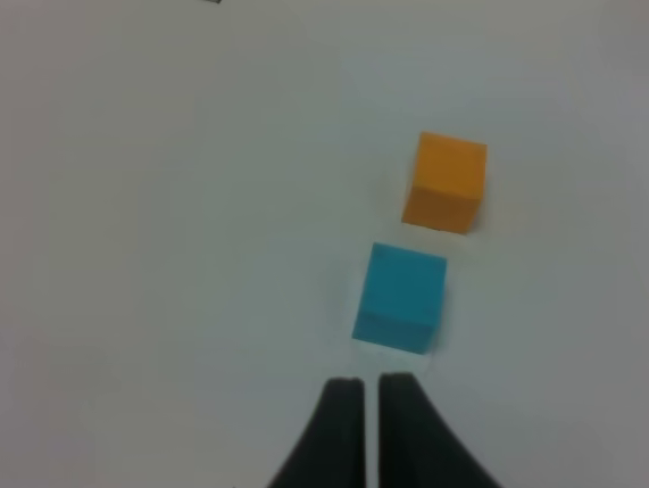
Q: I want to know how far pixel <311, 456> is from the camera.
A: 8.9 centimeters
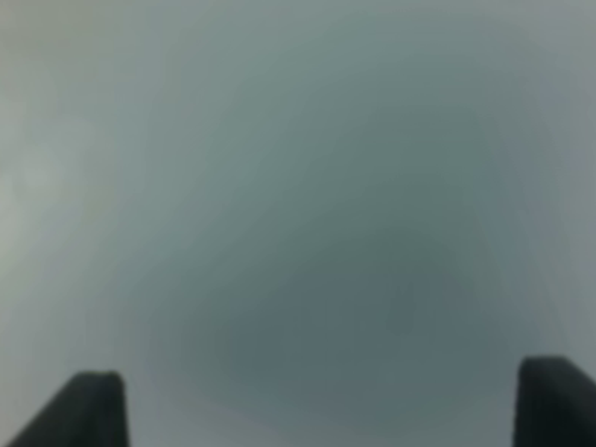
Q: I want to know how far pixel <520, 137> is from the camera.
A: 28.2 centimeters
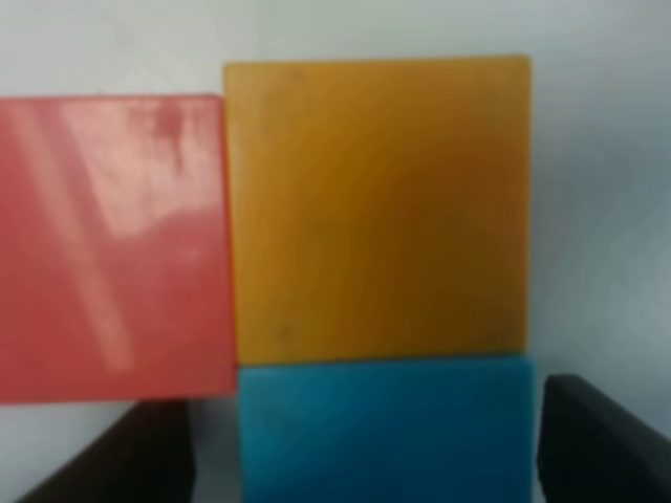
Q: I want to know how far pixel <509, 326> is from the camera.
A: 9.4 centimeters
